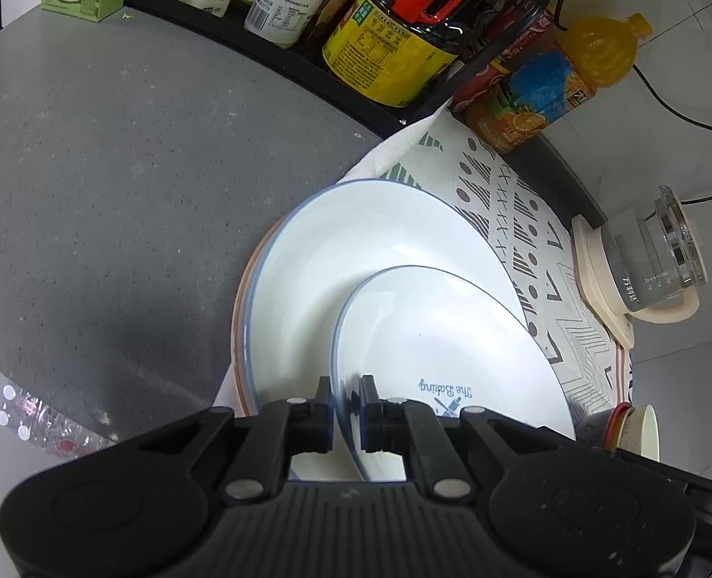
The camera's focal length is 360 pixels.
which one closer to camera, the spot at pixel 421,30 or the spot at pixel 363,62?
The spot at pixel 421,30.
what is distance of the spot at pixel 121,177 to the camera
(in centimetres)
Around 16.8 cm.
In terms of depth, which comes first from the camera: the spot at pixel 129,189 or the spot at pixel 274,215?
The spot at pixel 129,189.
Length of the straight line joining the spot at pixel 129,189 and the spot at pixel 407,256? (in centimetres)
Around 17.3 cm.
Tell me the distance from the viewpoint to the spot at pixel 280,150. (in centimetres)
Around 23.4 cm.
